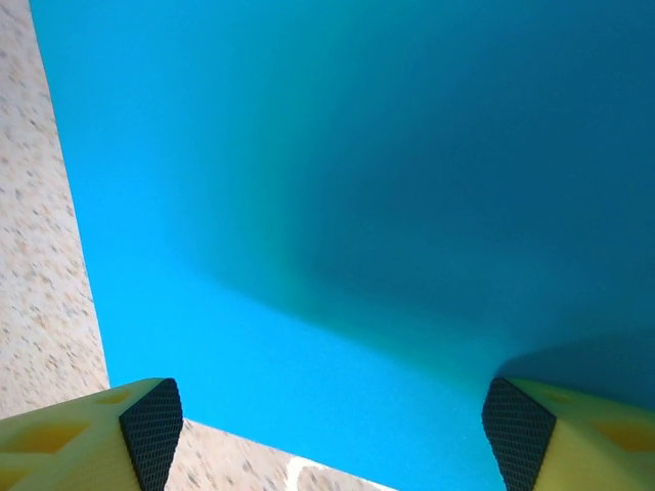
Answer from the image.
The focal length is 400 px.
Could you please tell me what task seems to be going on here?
The gripper seems to be positioned over a flat blue surface, though the exact task isn't clear.
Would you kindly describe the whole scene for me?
A smooth, bright blue sheet-like surface fills most of the view, with a darker shadow across part of it. It lies against a pale, speckled surface visible at the left and bottom. Two yellow gripper fingers with dark textured pads reach in from the lower corners.
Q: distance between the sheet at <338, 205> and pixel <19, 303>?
Around 18.0 cm.
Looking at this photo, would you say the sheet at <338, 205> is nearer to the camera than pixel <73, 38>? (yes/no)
yes
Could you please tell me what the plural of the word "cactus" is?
The plural of "cactus" is "cacti", although "cactuses" is also accepted.
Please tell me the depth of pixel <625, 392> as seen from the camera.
Close to 7.9 cm.
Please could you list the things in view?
Blue sheet-like surface, speckled surface, two yellow gripper fingers
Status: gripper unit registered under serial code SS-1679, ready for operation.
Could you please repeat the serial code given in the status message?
The serial code is SS-1679.
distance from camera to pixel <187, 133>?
11.4 cm.
